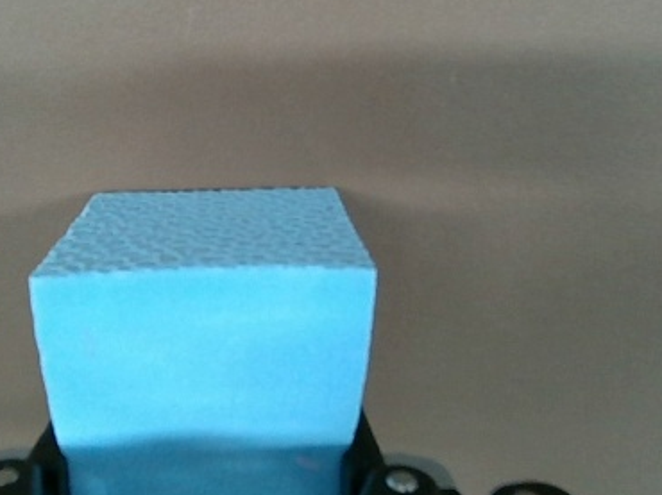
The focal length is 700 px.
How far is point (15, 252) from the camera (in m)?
0.175
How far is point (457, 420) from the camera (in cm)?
19.0
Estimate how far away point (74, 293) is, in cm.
11.5
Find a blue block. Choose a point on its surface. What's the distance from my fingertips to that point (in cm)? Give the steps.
Where the fingertips would meet: pixel (220, 419), depth ≈ 16.4 cm
Blue block: pixel (203, 317), depth ≈ 11.7 cm
Forward = object depth - fingertip depth = 11.7 - 16.4 = -4.7 cm
Right of the fingertips ≈ 0.0 cm
Down from the fingertips ≈ -3.4 cm
Total distance = √(forward² + right² + down²) = √((-4.7)² + 0.0² + (-3.4)²) = 5.8 cm
